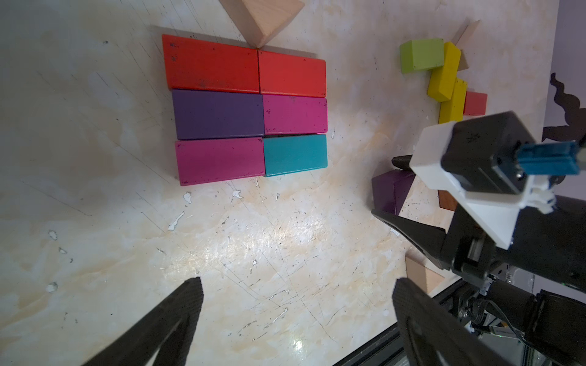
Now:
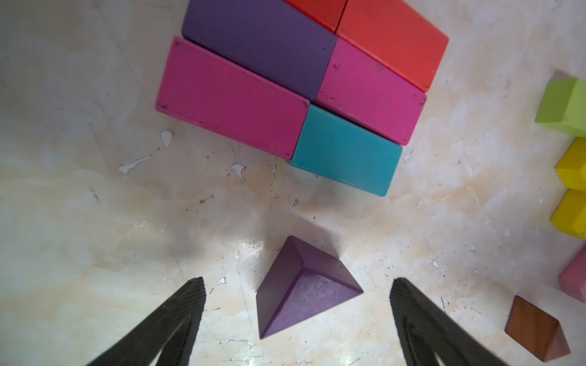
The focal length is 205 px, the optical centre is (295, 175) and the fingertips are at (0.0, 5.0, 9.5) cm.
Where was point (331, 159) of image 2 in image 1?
[287, 161]
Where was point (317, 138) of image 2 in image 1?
[274, 154]
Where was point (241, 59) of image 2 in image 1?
[215, 135]
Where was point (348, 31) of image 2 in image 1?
[267, 88]
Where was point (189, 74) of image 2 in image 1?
[192, 157]
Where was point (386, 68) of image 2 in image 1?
[296, 96]
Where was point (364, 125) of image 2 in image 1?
[298, 133]
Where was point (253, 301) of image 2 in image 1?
[277, 265]
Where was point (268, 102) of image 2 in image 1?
[239, 150]
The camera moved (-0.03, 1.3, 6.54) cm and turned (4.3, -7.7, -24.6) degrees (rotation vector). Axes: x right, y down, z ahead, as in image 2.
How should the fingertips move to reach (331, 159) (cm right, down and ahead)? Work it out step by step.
Match in image 1: (287, 161)
Lens distortion: small
Without the rotation = (287, 161) rotated by (-4.3, 7.7, 24.6) degrees = (317, 180)
Shift in y = 180 - 159 = 21 px
Pixels from centre = 180 - 175 = 5 px
Depth = (focal length * move down - pixels from centre * move ahead) / shift = (205 * 1.3 - 5 * 6.54) / 21 = (266.5 - 32.7) / 21 = 233.8 / 21 = 11.1 cm
Right of the camera = (x - centre x) * depth / focal length = (331 - 295) * 11.1 / 205 = 1.9 cm
Down from the camera = (y - centre y) * depth / focal length = (159 - 175) * 11.1 / 205 = -0.9 cm
Offset = (right, down, depth) - fingertips = (1.9, -0.9, 11.1) - (0.0, 5.0, 9.5) = (1.9, -5.9, 1.6) cm
Between the fingers? no
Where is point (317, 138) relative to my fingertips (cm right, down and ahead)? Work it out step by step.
Match in image 1: (274, 154)
Lens distortion: small
Without the rotation = (274, 154) rotated by (-4.3, 7.7, 24.6) degrees = (308, 168)
Shift in y = 168 - 138 = 30 px
Pixels from centre = 168 - 175 = -7 px
Depth = (focal length * move down - pixels from centre * move ahead) / shift = (205 * 1.3 - (-7) * 6.54) / 30 = (266.5 - (-45.78)) / 30 = 312.28 / 30 = 10.4 cm
Right of the camera = (x - centre x) * depth / focal length = (317 - 295) * 10.4 / 205 = 1.1 cm
Down from the camera = (y - centre y) * depth / focal length = (138 - 175) * 10.4 / 205 = -1.9 cm
Offset = (right, down, depth) - fingertips = (1.1, -1.9, 10.4) - (0.0, 5.0, 9.5) = (1.1, -6.9, 0.9) cm
Between the fingers? no
